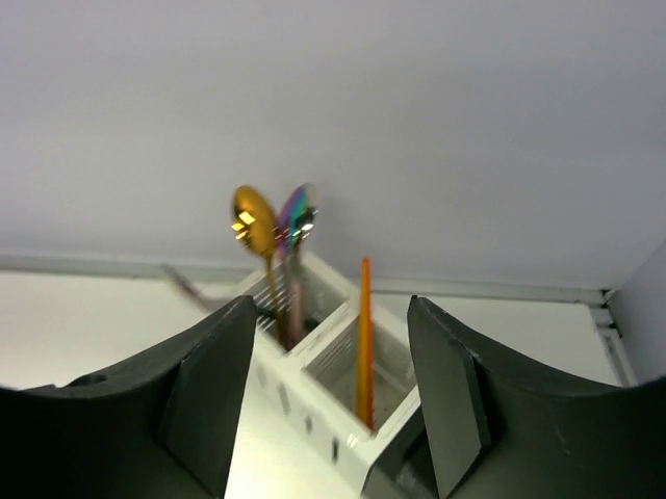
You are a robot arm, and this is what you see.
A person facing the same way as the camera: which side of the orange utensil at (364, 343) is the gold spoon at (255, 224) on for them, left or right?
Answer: left
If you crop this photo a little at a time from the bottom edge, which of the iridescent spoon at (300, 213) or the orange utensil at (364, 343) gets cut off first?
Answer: the orange utensil
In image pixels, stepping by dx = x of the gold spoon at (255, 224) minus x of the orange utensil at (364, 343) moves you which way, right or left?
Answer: left
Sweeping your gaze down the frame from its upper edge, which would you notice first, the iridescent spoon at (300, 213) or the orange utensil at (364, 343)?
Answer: the iridescent spoon
